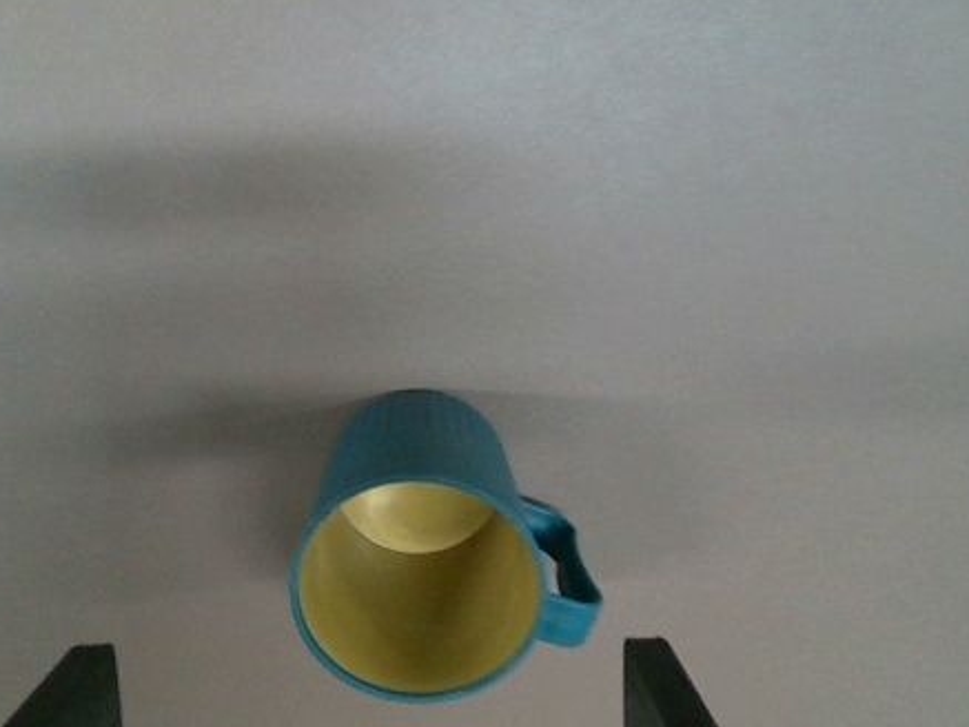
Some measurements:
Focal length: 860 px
If the gripper moves 90 millimetres in the direction it points, is it still short of the handle at (570, 608), or not? yes
Along the gripper's forward direction, how far do the fingertips have left to the cup at (417, 586)? Tell me briefly. 187 millimetres or so.
Compute the lateral displacement of the handle at (570, 608) from the center of the fingertips. Tell me briefly. 60 millimetres to the right.
